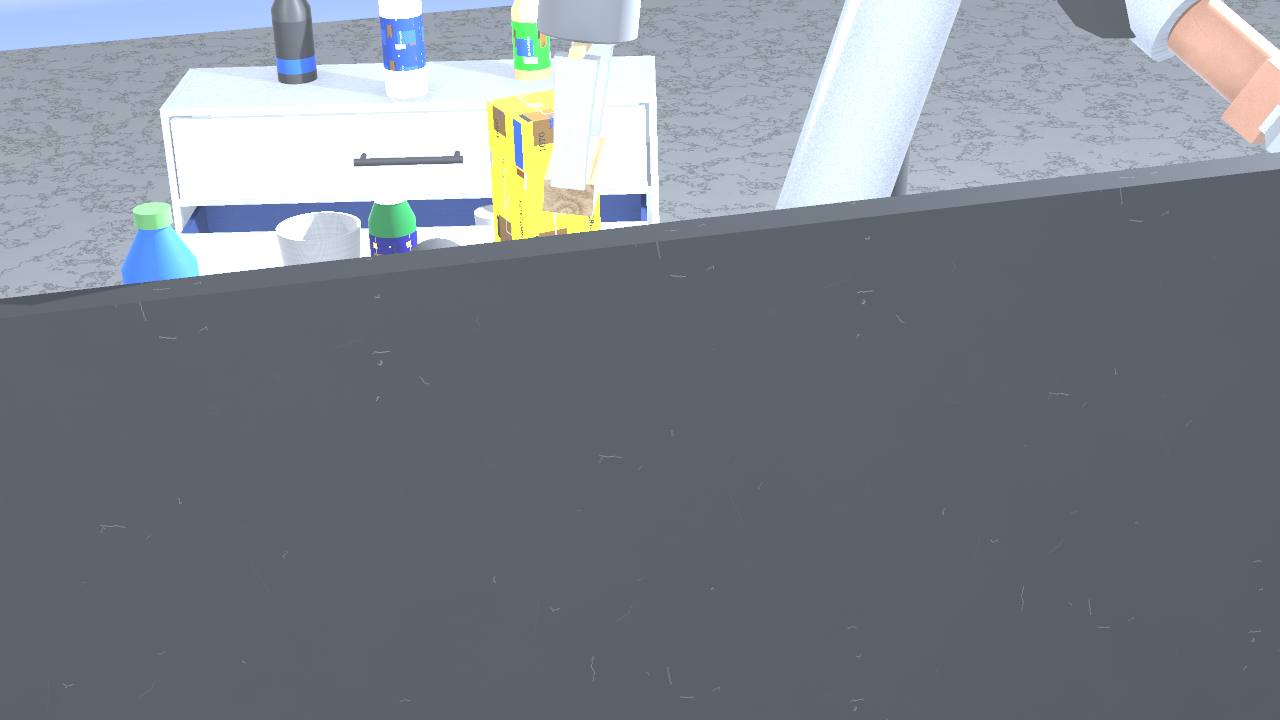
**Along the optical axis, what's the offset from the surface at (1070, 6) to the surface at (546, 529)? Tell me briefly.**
Just about -1.6ft.

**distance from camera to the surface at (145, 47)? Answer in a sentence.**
It's roughly 18.9ft from the lens.

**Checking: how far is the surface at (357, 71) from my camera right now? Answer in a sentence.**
Its depth is about 9.7ft.

